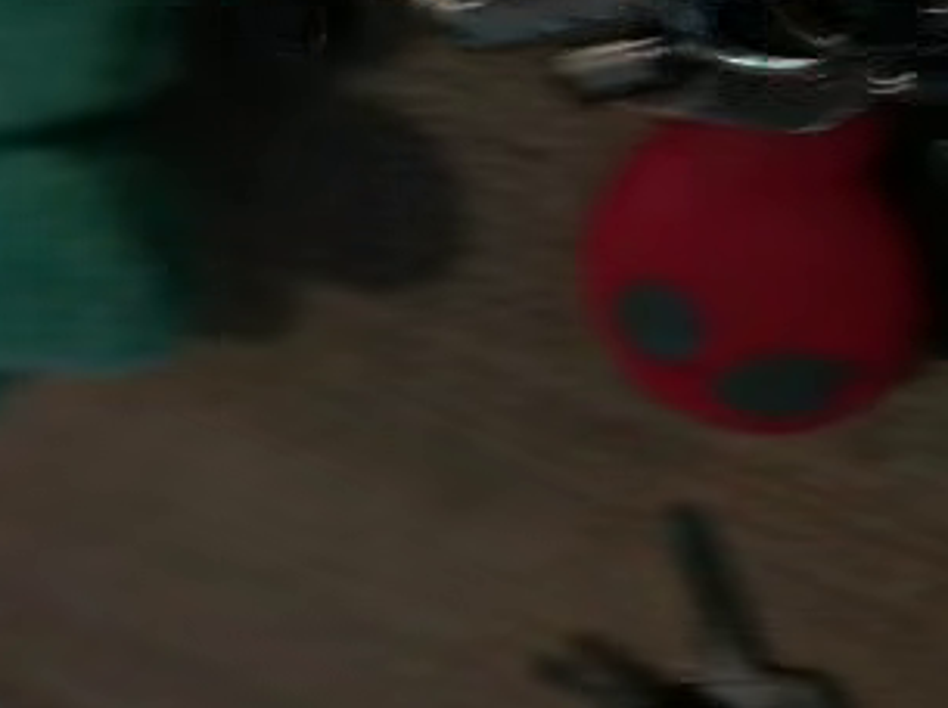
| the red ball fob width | 4cm |
